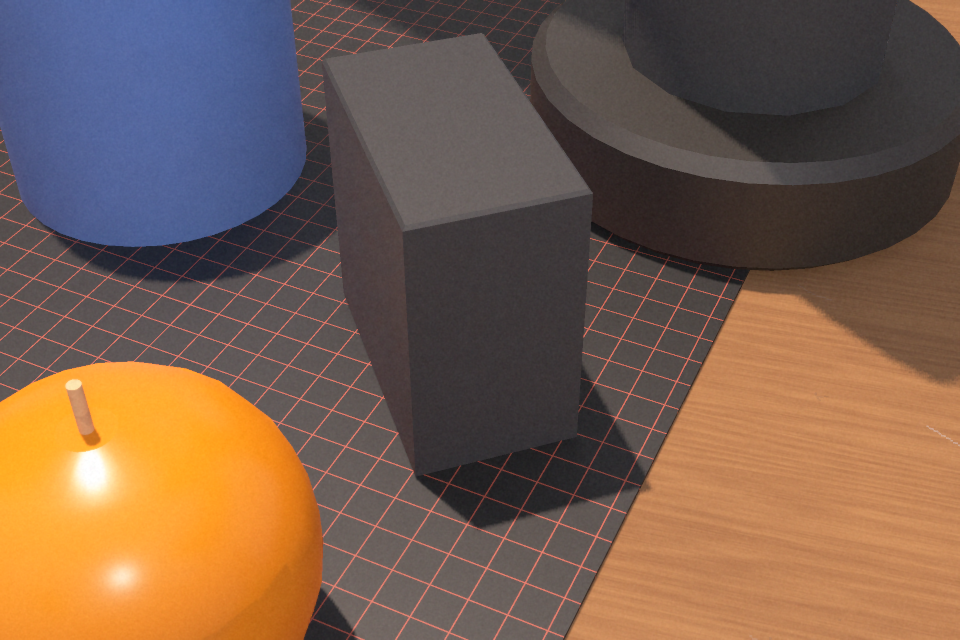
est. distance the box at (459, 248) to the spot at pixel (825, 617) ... 10.7 centimetres.
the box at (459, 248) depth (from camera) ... 25.0 centimetres.
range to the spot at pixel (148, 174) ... 33.9 centimetres.
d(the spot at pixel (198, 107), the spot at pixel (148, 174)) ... 2.3 centimetres.
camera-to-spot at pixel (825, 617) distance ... 26.2 centimetres.
